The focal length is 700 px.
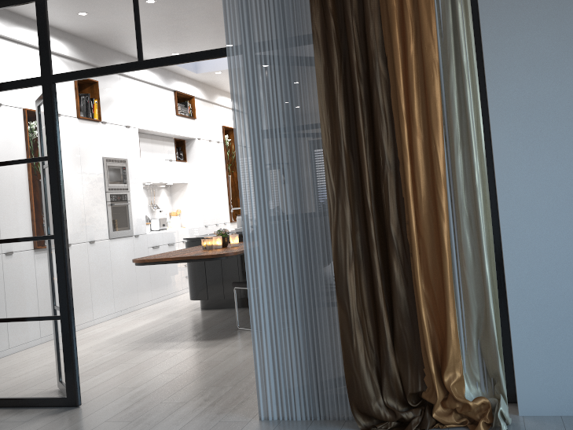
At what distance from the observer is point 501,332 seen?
379 centimetres

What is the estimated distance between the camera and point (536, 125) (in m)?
3.50

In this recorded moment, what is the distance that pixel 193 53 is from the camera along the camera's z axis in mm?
4217

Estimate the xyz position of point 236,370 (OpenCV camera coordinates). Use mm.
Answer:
(-367, 1134, 5141)

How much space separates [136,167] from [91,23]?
4969mm

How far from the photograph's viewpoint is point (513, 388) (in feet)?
12.4

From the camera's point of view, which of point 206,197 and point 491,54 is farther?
point 206,197

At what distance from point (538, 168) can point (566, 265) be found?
0.50 meters

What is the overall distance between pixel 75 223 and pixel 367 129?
504 cm

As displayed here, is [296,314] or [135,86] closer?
[296,314]

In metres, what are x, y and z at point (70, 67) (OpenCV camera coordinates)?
(-1.40, -0.95, 4.46)

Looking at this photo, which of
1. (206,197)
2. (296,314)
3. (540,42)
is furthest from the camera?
(206,197)

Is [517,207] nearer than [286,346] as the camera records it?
Yes

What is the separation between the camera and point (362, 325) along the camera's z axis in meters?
3.59

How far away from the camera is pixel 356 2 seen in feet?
12.0

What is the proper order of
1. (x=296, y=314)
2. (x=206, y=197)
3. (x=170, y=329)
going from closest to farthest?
1. (x=296, y=314)
2. (x=170, y=329)
3. (x=206, y=197)

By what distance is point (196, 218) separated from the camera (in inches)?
448

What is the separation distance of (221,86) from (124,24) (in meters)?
7.89

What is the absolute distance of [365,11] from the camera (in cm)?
360

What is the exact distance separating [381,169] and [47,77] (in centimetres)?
233

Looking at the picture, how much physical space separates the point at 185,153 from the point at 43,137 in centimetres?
686

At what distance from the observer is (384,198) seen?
11.8ft

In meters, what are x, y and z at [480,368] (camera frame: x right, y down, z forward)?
(0.98, 0.77, 3.56)
